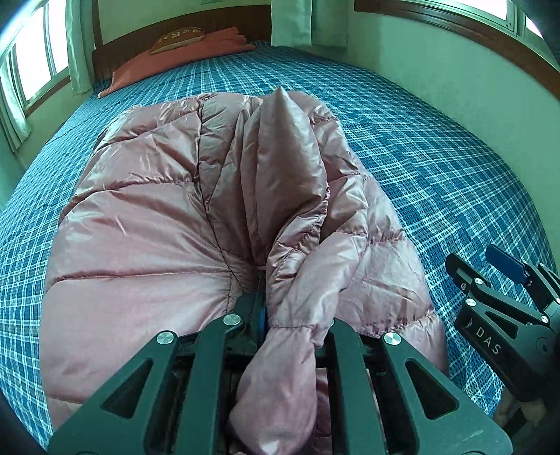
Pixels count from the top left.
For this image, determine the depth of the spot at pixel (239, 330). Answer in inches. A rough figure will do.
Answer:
3
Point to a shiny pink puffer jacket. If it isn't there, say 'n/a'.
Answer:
(157, 217)
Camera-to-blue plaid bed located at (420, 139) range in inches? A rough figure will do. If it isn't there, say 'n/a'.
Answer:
12
